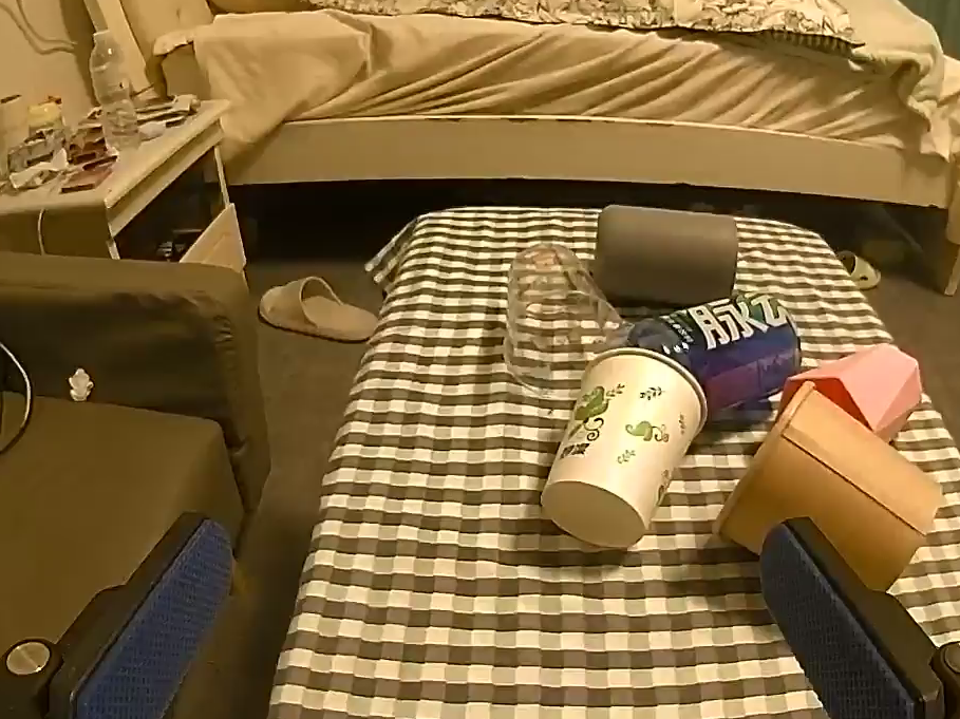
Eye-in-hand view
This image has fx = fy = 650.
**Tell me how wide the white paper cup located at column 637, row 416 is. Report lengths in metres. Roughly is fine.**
About 0.06 metres across.

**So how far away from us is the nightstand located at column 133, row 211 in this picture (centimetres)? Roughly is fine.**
The camera is 91 centimetres from the nightstand located at column 133, row 211.

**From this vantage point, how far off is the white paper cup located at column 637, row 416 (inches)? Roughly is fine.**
Estimated at 12 inches.

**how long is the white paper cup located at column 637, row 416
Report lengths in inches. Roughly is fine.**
It's 4 inches long.

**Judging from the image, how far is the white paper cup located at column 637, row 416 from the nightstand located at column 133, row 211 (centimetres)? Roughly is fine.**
That's roughly 91 centimetres.

